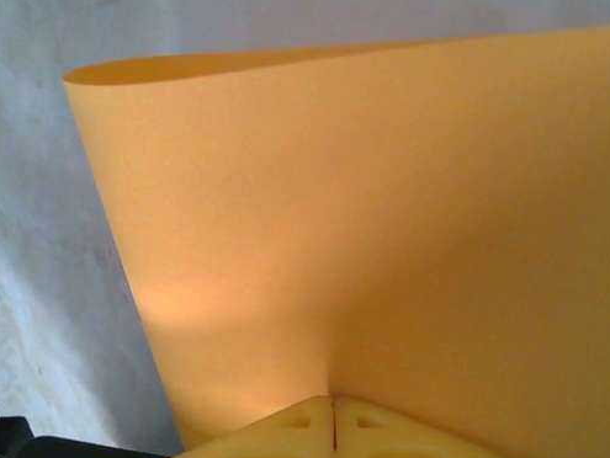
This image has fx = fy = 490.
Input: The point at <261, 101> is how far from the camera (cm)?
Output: 8.3 centimeters
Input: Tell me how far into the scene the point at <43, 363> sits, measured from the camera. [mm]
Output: 225 millimeters
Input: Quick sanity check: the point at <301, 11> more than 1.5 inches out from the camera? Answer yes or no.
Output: yes
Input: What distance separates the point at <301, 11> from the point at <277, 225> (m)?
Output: 0.036 meters
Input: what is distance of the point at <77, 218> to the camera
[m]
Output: 0.162 meters
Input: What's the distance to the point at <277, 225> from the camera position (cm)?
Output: 8.8 centimeters
